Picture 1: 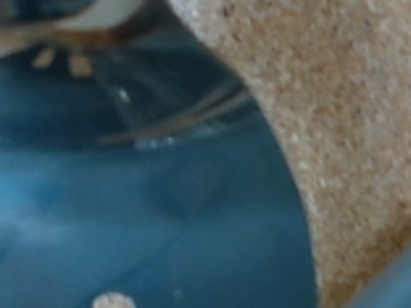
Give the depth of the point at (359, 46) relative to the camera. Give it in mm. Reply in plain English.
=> Looking through the camera, the point at (359, 46) is about 155 millimeters away.
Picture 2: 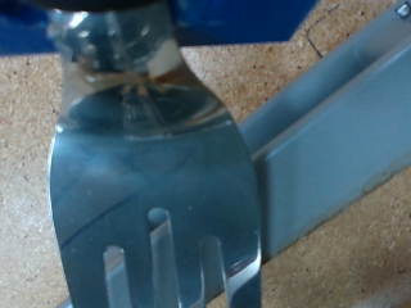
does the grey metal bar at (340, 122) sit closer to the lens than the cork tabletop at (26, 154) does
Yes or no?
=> Yes
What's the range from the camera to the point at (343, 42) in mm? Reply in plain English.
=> Seen from the camera, the point at (343, 42) lies at a depth of 124 millimeters.
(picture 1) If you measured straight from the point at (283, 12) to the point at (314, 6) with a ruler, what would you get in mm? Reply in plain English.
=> Measured point to point, the point at (283, 12) and the point at (314, 6) are 6 millimeters apart.
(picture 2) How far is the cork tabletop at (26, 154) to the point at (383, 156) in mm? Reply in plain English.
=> A string stretched from the cork tabletop at (26, 154) to the point at (383, 156) would measure 143 millimeters.
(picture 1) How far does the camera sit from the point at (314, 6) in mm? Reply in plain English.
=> The point at (314, 6) sits 155 millimeters from the camera.
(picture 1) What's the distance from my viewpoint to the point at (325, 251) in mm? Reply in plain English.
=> The image puts the point at (325, 251) at a depth of 164 millimeters.
